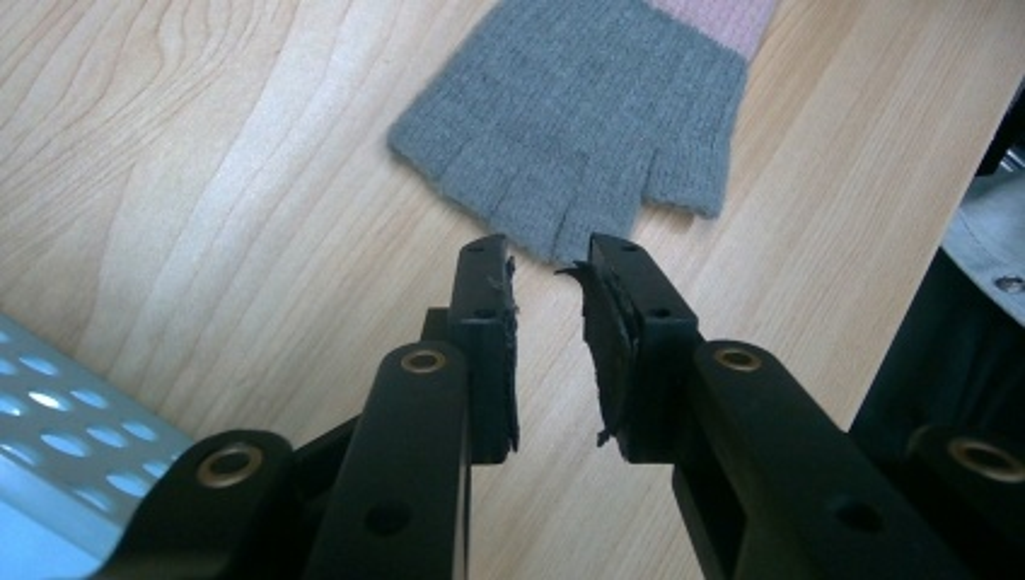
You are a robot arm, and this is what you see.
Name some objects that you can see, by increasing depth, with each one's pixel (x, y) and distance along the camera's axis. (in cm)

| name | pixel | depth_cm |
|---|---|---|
| light blue plastic basket | [78, 455] | 10.5 |
| gray fingerless glove | [552, 124] | 18.5 |

